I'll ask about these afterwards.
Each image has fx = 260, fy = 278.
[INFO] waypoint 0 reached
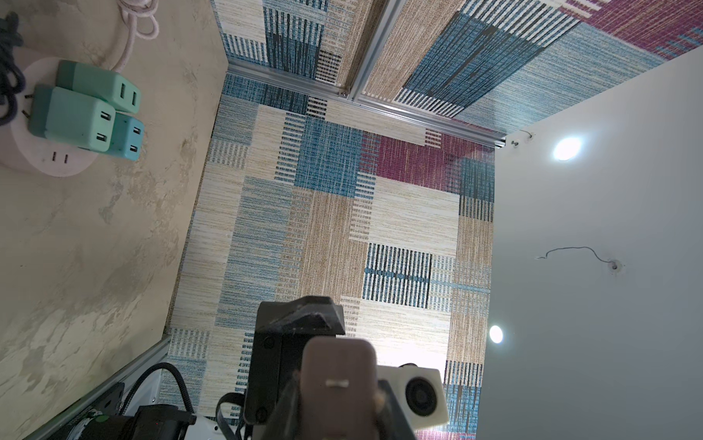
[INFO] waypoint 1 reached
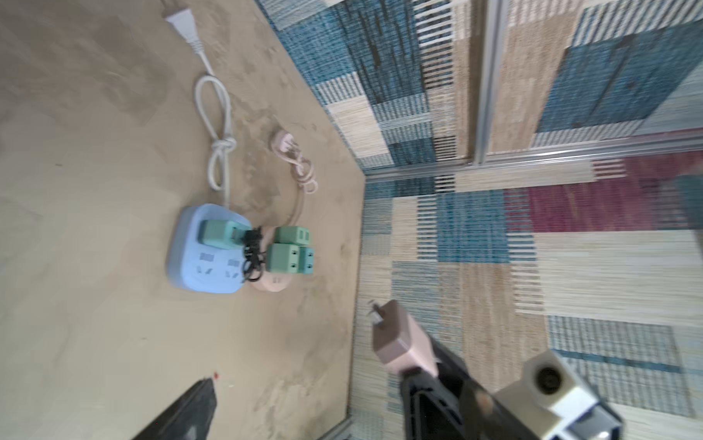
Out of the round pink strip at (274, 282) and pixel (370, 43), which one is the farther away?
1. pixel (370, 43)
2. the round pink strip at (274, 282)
1.
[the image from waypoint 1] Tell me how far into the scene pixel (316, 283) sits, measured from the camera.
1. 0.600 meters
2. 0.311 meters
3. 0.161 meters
1.
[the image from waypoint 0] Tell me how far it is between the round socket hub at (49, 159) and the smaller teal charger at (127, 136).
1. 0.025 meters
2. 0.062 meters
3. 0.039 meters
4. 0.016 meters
2.
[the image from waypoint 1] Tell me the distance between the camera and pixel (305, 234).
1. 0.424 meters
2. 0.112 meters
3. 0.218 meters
1.
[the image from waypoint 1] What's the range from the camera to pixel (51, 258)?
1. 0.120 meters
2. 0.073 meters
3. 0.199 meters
3.
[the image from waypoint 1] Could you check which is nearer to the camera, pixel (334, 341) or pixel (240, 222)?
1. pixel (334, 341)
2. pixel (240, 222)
2.
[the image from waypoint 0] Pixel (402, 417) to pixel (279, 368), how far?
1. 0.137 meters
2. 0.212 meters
1.
